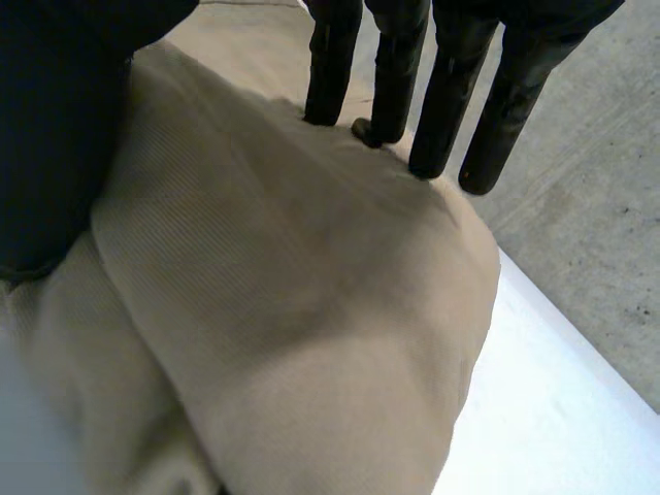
Between the spot at [542, 143] and the spot at [367, 74], how far is it?
1: 16.1 cm
2: 35.2 cm
3: 10.9 cm
4: 23.8 cm
-> 2
What is the distance between the camera and the spot at [536, 185]?
1: 60.2 cm
2: 113.0 cm
-> 1
For the log: distance between the spot at [568, 183] and the spot at [618, 349]?
1: 39.3 cm
2: 65.9 cm
3: 14.0 cm
4: 23.5 cm
-> 4
